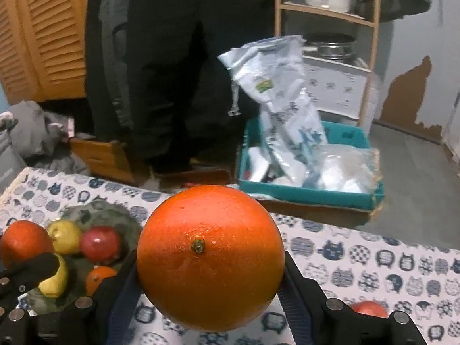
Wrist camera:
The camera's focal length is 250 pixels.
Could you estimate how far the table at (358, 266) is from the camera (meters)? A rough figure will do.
Estimated at 0.34 meters.
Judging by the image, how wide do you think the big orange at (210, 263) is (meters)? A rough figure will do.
It's about 0.06 meters across.
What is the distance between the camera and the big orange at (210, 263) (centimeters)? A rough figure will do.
That's 9 centimeters.
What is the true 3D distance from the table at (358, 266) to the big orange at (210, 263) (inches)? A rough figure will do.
Around 14 inches, point to point.
